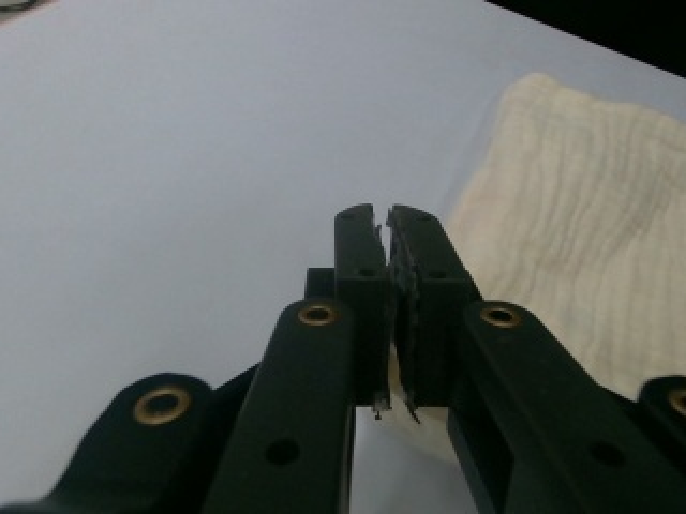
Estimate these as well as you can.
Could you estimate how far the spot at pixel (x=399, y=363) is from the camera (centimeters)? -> 9.5 centimeters
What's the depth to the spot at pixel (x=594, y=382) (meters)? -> 0.060 meters
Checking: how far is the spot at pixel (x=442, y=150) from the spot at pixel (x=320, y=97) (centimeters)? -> 7.7 centimeters
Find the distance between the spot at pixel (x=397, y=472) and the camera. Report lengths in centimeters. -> 15.5 centimeters
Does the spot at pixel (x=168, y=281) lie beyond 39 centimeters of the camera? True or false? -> False
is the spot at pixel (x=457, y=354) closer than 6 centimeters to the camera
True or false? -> False
